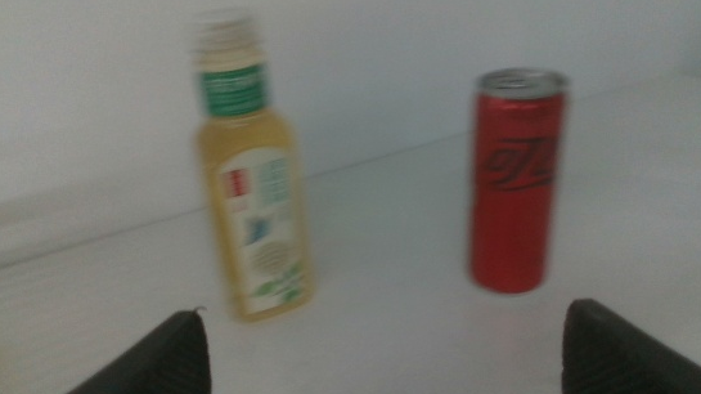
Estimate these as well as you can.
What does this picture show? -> A blurry view of a bottle of yellowish liquid and a red can standing on a white surface, with two dark gripper fingers at the bottom edge.
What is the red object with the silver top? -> It is a slim drink can.
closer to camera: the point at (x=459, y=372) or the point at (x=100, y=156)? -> The point at (x=459, y=372)
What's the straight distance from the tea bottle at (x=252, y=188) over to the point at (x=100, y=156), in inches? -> 8.8 inches
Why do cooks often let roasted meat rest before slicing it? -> Resting helps the meat hold on to its juices when it is cut.
